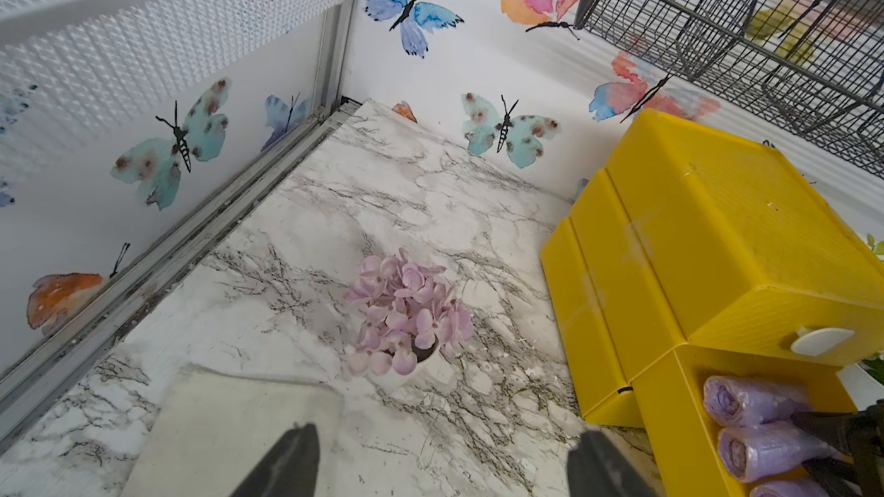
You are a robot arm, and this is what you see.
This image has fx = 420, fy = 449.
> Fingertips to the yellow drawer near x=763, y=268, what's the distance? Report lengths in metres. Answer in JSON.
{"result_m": 0.290}
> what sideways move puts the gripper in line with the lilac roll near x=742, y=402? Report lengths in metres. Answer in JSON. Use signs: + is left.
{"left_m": -0.251}
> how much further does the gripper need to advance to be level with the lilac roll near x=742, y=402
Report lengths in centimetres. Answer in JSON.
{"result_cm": 18.2}
